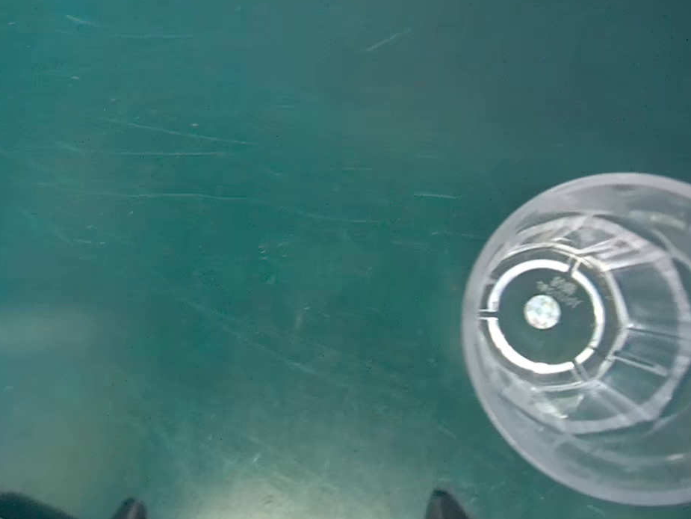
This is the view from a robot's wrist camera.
How far does the camera sit from the spot at 279,2? Round it. 0.26 m, roughly.
How far off is the spot at 471,72 from whoever took this picture? Round it. Close to 0.25 m.
I want to know how far the spot at 641,7 is from the spot at 279,2. Round it. Roughly 0.17 m.
How far does the spot at 51,377 lie from the point of view of this shot? Round it. 0.27 m, roughly.
Give an estimate of the distance between the spot at 51,377 and the spot at 13,346. Round it. roughly 0.03 m
How far away from the viewer does the spot at 641,7 sit? Round it. Approximately 0.24 m.
What depth would a depth sensor at the camera report for the spot at 39,248? Round it. That's 0.27 m.
The spot at 271,325 — depth? Round it. It's 0.25 m away.
